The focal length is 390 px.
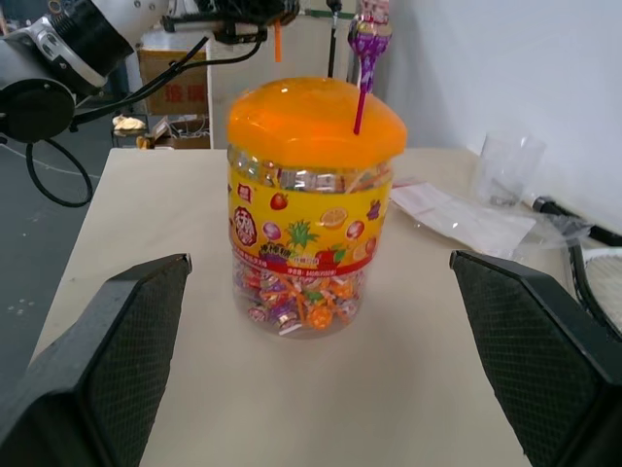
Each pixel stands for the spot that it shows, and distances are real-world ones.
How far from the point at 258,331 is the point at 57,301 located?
0.18m

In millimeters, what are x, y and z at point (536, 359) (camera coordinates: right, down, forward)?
(41, 22, 68)

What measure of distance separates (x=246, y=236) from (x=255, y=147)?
73 mm

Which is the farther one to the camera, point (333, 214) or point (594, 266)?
point (594, 266)

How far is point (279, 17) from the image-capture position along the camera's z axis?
310 millimetres

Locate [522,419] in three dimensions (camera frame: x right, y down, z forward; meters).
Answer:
(0.041, 0.035, 0.071)

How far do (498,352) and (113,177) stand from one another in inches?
22.26

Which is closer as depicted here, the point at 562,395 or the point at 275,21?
the point at 562,395

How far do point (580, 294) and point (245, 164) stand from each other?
0.38 metres

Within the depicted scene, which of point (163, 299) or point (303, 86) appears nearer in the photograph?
point (163, 299)

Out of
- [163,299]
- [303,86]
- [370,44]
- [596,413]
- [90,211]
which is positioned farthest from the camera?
[90,211]

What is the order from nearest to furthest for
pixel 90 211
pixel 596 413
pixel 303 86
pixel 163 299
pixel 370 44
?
1. pixel 596 413
2. pixel 163 299
3. pixel 370 44
4. pixel 303 86
5. pixel 90 211

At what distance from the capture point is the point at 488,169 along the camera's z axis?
564 mm

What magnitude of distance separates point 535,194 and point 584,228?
14.8 cm

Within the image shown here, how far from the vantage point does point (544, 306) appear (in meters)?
0.07

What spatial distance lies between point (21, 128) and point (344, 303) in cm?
29.2

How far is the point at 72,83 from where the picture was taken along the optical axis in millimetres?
306

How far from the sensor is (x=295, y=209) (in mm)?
266

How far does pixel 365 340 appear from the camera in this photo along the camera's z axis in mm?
340

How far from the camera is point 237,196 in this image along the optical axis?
286mm

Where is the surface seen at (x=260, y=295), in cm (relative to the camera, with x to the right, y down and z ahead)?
(-3.8, 5.2, 32.1)

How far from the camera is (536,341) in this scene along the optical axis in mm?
68

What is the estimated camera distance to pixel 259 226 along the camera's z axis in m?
0.28
